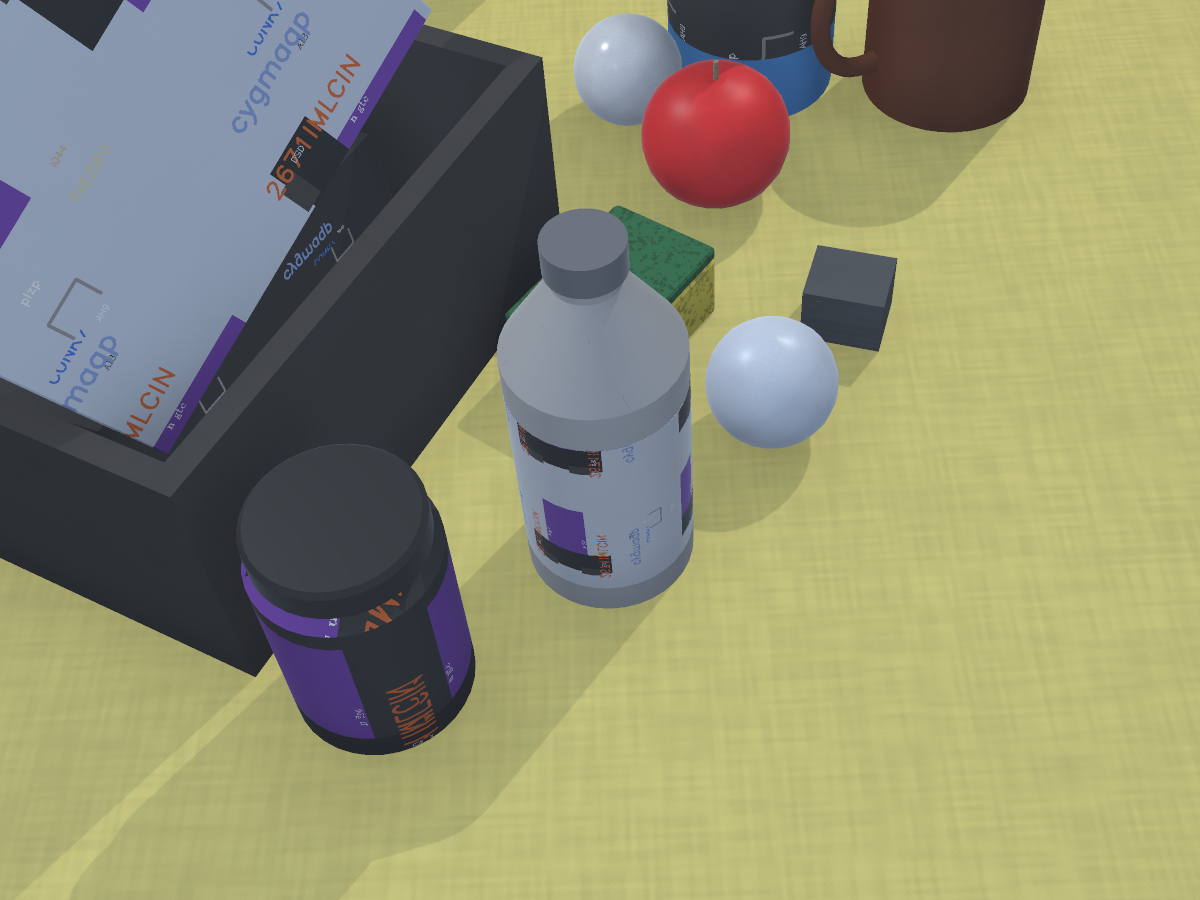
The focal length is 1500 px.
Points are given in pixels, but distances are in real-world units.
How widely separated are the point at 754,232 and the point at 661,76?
96 mm

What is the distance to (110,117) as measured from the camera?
49.0cm

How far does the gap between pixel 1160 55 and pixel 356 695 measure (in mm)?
562

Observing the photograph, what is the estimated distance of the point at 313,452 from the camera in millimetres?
525

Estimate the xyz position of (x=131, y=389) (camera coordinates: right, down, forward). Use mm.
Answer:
(-166, -21, 531)

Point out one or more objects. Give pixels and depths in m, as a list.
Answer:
- bottle (599, 418): 0.515 m
- ball (772, 382): 0.613 m

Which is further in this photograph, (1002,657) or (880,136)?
(880,136)

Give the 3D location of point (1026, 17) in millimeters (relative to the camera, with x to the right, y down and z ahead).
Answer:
(209, -212, 734)

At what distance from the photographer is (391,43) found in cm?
55.2

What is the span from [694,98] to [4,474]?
0.35m

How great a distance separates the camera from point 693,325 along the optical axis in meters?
0.69

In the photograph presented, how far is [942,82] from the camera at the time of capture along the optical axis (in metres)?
0.75

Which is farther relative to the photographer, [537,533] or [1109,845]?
[537,533]

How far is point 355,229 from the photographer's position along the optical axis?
686 millimetres

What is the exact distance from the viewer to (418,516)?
1.657ft

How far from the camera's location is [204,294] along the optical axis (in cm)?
53.7

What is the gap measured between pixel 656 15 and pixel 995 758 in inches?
19.07
